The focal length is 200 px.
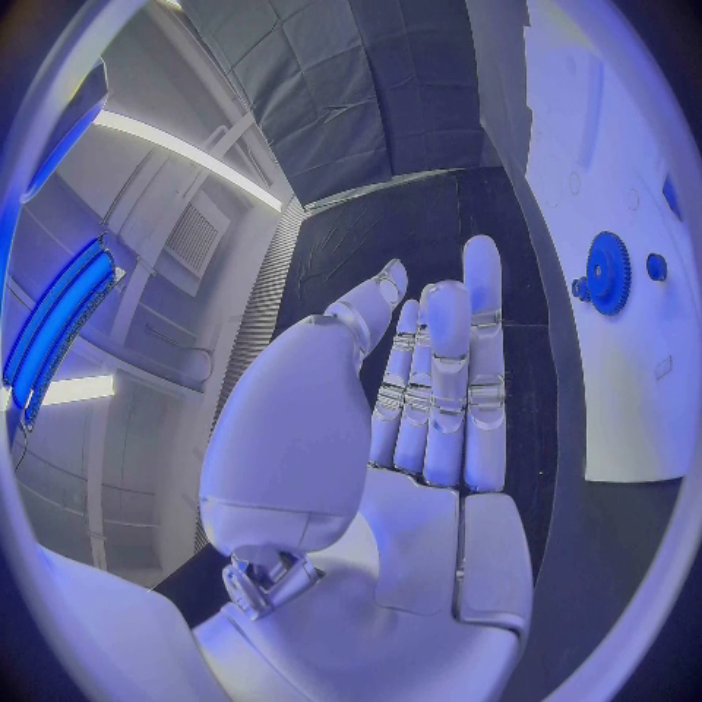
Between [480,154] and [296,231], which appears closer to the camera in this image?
[480,154]

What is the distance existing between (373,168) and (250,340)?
129.1 cm

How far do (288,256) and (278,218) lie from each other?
731 mm

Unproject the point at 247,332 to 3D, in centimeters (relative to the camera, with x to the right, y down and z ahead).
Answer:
(-84.0, -12.8, 141.8)

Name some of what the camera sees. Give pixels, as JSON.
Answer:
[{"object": "gear", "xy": [607, 269]}]

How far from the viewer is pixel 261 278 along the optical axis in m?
1.52

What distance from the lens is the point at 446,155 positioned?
92.1 cm

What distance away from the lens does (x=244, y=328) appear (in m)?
1.44

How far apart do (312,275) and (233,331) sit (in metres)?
1.03

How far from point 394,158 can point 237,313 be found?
167.9cm

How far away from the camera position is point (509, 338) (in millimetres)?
653

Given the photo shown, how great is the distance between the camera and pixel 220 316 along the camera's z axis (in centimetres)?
173.6

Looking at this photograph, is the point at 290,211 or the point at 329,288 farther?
the point at 290,211

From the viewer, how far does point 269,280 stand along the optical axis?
4.748 feet

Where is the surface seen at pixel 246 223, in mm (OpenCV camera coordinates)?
(-1330, -1280, 2016)

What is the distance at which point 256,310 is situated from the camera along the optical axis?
4.678 feet

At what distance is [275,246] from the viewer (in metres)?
1.57

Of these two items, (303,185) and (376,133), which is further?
(303,185)
